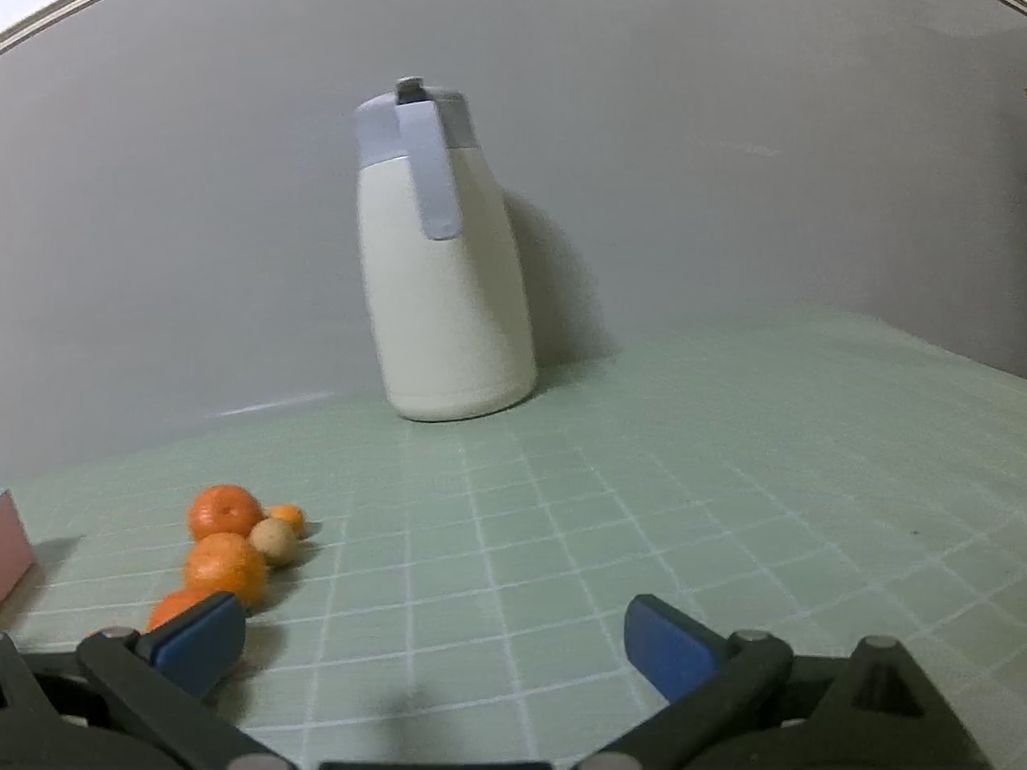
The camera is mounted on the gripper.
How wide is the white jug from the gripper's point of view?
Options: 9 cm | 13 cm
13 cm

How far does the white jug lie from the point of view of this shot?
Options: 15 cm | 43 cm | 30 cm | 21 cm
43 cm

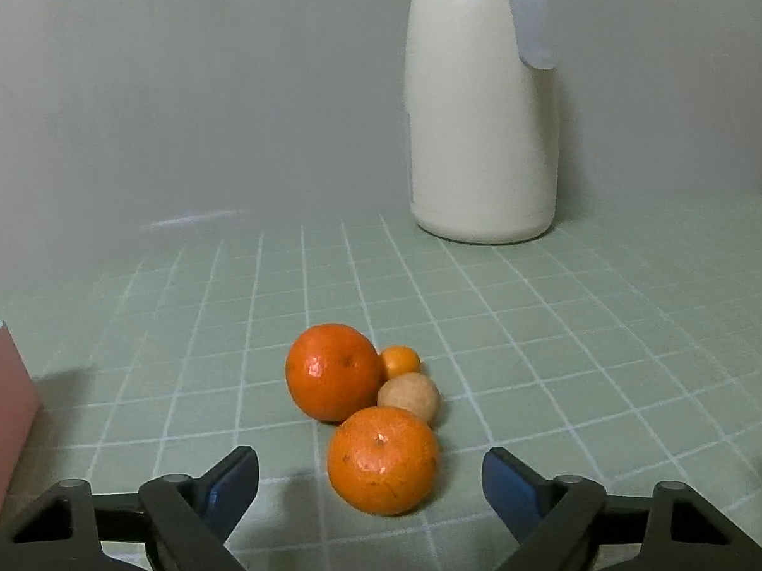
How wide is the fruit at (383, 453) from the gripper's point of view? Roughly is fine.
4 cm.

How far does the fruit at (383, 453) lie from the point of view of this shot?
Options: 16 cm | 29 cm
16 cm

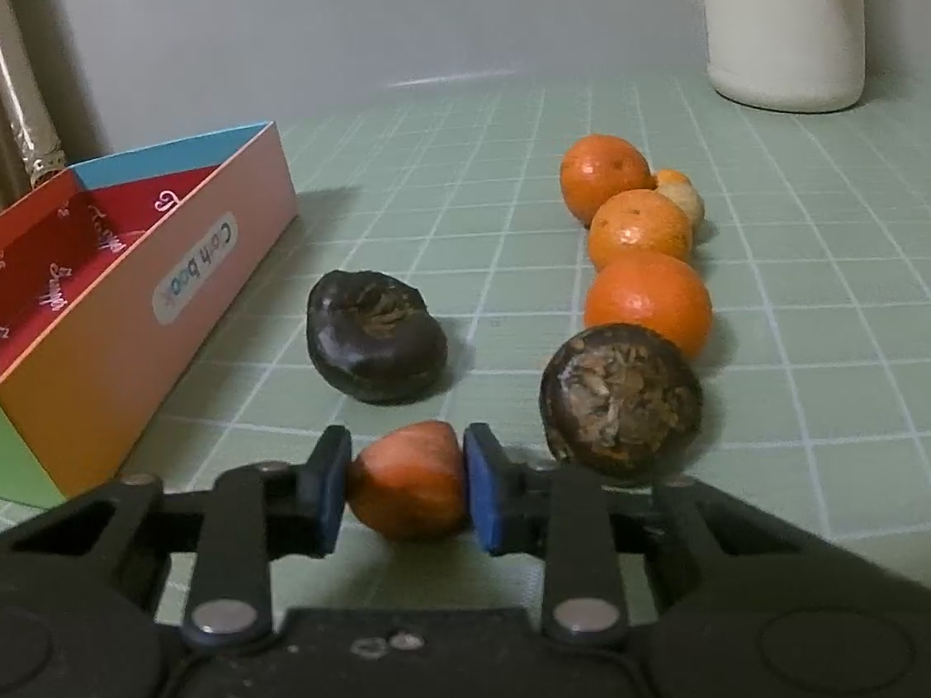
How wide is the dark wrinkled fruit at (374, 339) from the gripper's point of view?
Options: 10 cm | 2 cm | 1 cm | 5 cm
5 cm

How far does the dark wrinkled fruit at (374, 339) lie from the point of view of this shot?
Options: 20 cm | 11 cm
20 cm

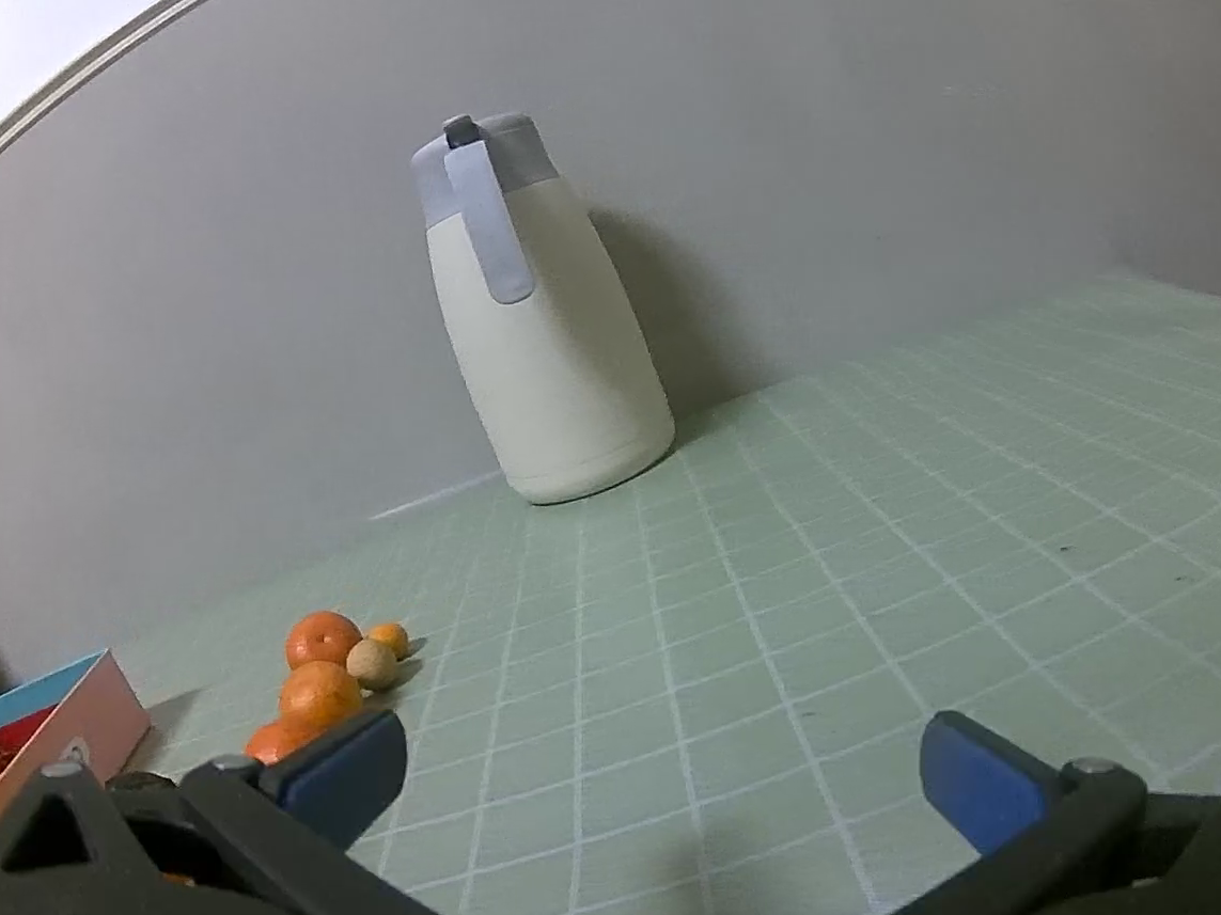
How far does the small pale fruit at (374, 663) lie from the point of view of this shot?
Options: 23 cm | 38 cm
38 cm

